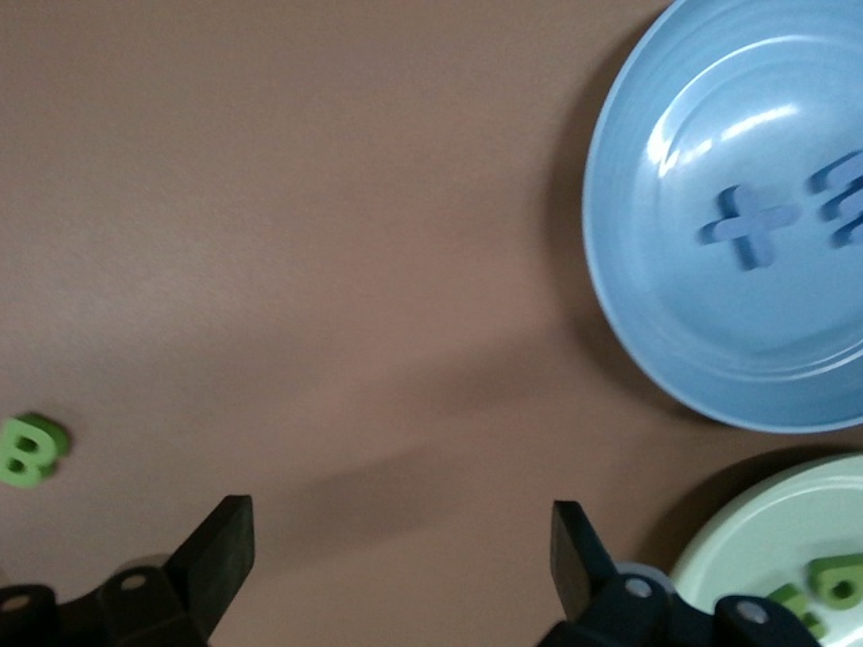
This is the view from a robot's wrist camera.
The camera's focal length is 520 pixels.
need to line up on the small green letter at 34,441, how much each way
Roughly 17.7 cm to the left and 0.3 cm up.
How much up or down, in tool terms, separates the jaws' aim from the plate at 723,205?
A correction of 11.1 cm up.
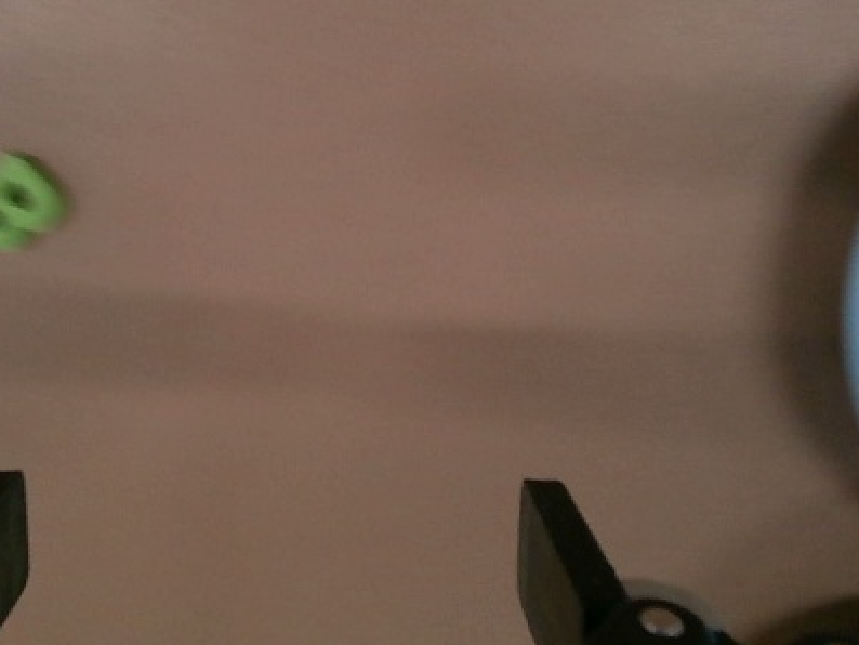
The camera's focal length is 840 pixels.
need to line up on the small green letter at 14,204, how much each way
Roughly 9.3 cm to the left and 5.1 cm up.
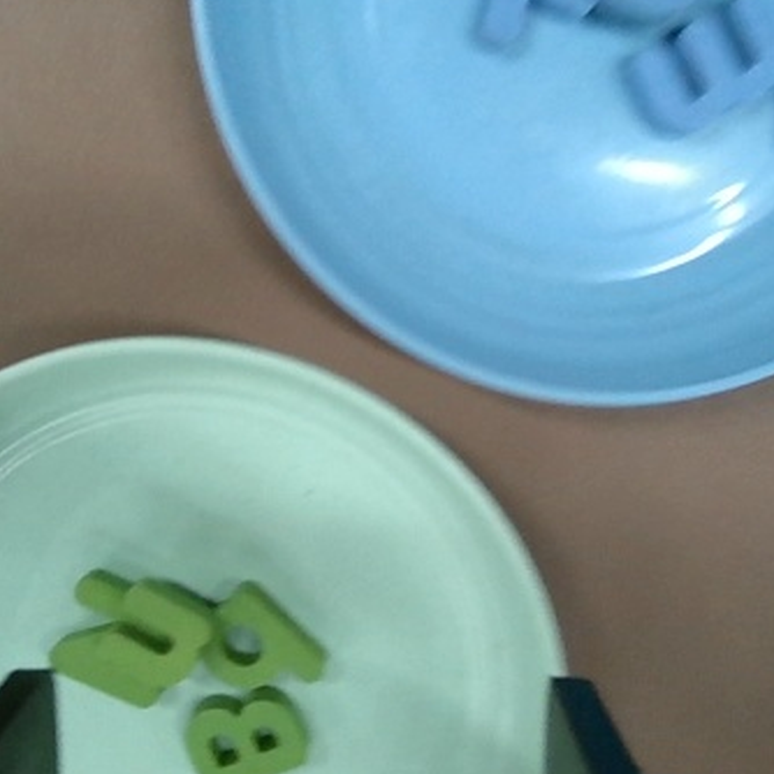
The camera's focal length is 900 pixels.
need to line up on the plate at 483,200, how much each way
Roughly 4.1 cm to the right and 10.3 cm up.
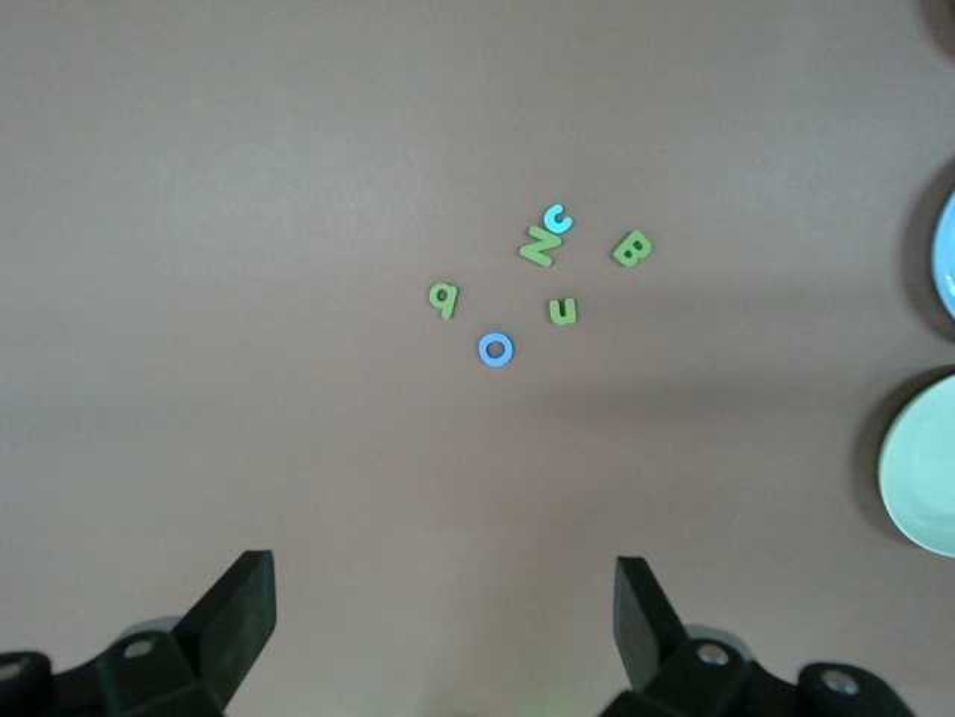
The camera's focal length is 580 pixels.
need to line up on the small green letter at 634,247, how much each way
Roughly 15.3 cm to the right and 13.9 cm up.
